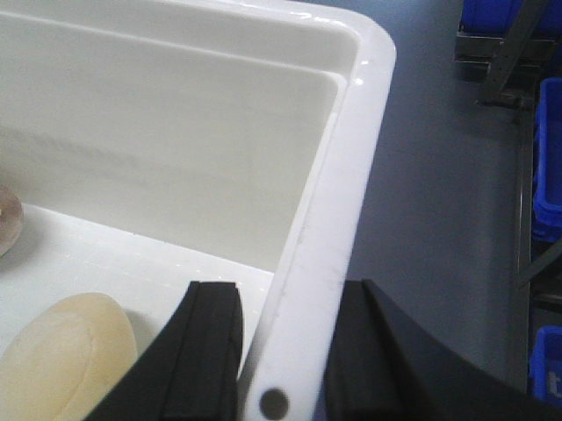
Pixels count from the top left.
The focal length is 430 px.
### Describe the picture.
A dark gripper is at the rim of a cream-white bin holding a tan rounded object and part of a brownish one, with crates on a rack to the right.

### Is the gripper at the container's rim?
Yes, it is.

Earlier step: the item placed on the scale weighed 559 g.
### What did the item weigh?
559 g

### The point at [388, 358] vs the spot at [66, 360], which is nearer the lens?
the point at [388, 358]

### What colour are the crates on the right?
The crates on the right are blue.

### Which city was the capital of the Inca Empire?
Cusco

